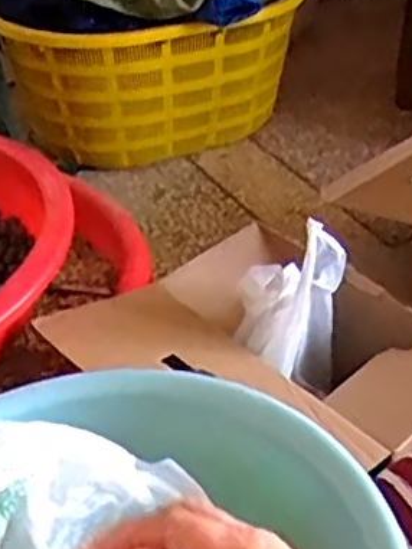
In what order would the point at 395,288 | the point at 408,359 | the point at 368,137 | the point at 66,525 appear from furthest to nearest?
the point at 368,137 > the point at 395,288 > the point at 408,359 > the point at 66,525

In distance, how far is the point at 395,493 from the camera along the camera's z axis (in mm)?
559

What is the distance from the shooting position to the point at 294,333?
3.247 ft

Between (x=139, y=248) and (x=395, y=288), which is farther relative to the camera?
(x=395, y=288)

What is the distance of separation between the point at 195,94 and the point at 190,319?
775mm

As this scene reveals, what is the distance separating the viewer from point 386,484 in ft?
1.86

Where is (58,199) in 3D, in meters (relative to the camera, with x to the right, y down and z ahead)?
(-0.176, -0.091, 1.027)

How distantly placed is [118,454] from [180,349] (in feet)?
1.22

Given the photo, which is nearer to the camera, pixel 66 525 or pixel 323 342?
pixel 66 525

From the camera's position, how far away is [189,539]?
41.2 centimetres

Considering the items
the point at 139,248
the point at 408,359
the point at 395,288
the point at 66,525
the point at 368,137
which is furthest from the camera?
the point at 368,137

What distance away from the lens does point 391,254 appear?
5.129ft

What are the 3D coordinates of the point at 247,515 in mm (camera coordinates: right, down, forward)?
(29, 166, 606)

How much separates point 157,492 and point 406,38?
4.973 ft

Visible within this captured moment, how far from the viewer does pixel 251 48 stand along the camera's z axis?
1677 millimetres

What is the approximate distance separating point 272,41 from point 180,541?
148.1 centimetres

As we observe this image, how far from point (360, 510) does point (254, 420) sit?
0.10 meters

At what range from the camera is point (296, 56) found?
2.02 metres

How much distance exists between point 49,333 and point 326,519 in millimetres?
482

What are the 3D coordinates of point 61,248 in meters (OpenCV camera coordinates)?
(-0.163, -0.031, 0.977)

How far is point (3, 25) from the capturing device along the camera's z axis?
1.58m

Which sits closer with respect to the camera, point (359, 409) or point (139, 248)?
point (359, 409)

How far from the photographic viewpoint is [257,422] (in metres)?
0.60
